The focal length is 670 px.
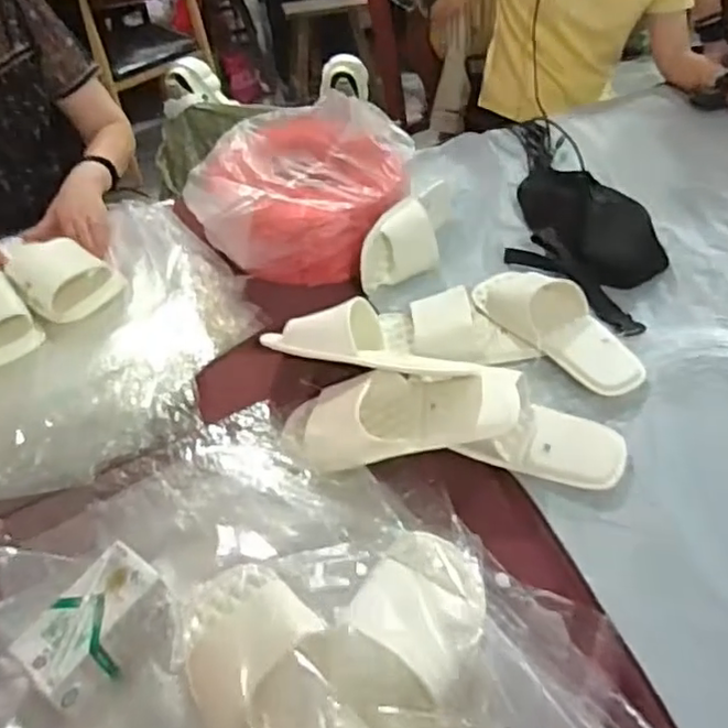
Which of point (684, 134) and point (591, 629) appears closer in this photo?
point (591, 629)

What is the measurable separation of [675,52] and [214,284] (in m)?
0.975

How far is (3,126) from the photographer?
102.3 centimetres

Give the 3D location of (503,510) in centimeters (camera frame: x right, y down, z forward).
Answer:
(13.4, 13.3, 67.3)

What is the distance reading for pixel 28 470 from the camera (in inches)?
28.14

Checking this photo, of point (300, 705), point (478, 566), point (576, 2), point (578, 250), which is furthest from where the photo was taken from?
point (576, 2)

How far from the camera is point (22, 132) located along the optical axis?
41.41 inches

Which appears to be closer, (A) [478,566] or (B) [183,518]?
(A) [478,566]

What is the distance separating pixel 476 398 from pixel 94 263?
21.87 inches

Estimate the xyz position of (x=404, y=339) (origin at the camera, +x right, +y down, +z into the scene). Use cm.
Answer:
(4.9, -3.4, 80.4)

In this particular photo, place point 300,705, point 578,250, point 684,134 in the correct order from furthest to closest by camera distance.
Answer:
point 684,134 → point 578,250 → point 300,705

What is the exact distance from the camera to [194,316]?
841 mm

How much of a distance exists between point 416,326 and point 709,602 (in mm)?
385

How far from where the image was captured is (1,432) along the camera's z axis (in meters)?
0.731

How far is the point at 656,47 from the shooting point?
1.190 meters

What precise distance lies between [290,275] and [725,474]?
21.37 inches

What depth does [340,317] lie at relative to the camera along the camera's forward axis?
0.727m

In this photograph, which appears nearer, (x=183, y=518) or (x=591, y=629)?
(x=591, y=629)

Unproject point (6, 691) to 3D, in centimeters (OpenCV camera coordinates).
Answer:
(-27.9, 24.6, 58.5)

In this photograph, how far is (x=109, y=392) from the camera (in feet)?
2.511

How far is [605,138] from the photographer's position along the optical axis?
1.019 m

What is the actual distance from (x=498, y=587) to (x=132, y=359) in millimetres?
468

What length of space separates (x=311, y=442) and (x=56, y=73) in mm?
811
